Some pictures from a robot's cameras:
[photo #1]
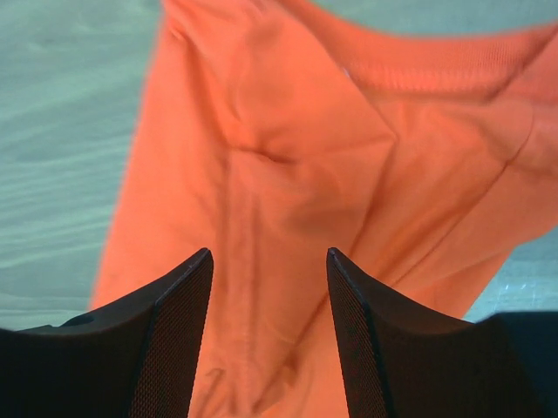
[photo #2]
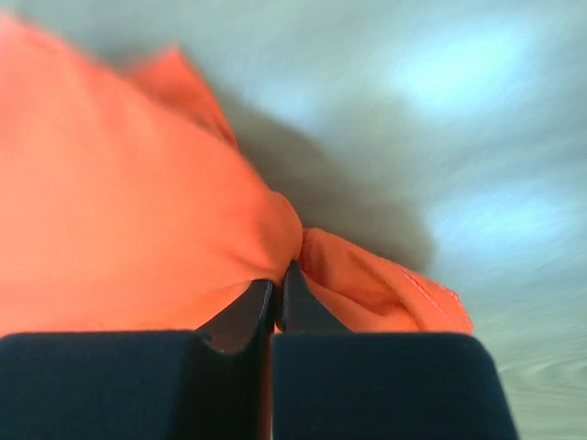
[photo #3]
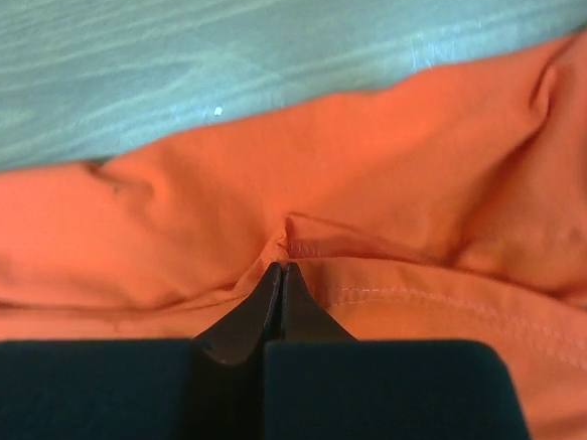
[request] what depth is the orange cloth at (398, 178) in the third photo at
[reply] The depth is 144 mm.
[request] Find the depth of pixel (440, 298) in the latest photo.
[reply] Somewhere near 147 mm.
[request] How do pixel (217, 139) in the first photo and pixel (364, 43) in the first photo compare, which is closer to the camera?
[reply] Pixel (364, 43) in the first photo sits closer.
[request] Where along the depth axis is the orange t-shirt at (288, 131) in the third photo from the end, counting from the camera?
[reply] Roughly 205 mm from the viewpoint.
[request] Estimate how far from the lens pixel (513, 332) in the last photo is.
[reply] It's about 143 mm away.
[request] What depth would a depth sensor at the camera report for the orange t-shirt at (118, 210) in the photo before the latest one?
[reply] Looks like 216 mm.
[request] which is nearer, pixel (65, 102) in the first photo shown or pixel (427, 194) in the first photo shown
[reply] The closer one is pixel (427, 194) in the first photo shown.
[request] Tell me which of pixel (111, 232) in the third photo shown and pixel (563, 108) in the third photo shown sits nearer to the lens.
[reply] Pixel (563, 108) in the third photo shown is in front.
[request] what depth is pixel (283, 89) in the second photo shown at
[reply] 194 mm from the camera.
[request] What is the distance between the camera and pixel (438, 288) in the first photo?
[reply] Roughly 194 mm from the viewpoint.
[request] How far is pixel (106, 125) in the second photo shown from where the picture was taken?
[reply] 204 mm from the camera.
